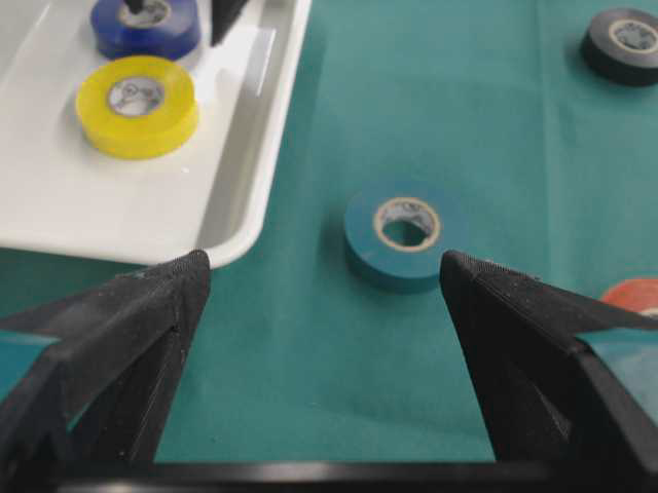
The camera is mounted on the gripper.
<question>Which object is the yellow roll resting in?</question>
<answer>The white tray.</answer>
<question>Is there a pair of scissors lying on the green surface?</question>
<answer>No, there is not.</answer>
<question>Compute the depth of the teal roll at (365, 248) in camera coordinates. Measure in inches.</question>
<answer>14.4 in</answer>
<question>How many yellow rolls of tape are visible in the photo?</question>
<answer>There is one yellow roll of tape.</answer>
